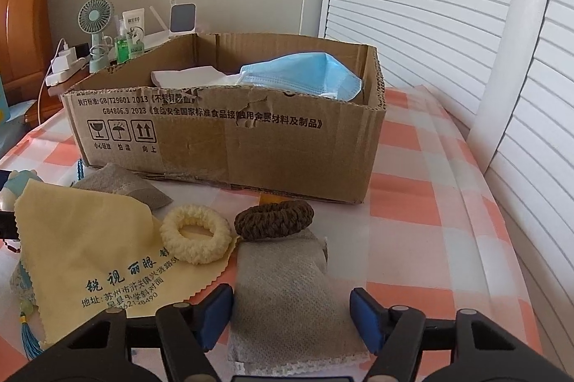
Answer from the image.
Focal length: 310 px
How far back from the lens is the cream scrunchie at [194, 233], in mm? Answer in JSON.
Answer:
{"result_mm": 187}
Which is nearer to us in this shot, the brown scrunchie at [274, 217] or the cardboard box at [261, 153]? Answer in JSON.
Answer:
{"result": "brown scrunchie"}
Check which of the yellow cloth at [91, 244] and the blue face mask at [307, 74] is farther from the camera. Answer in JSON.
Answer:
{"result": "blue face mask"}
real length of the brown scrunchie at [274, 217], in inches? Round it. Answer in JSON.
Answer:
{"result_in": 2}
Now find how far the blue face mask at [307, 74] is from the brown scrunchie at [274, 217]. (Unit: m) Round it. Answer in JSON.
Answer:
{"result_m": 0.20}
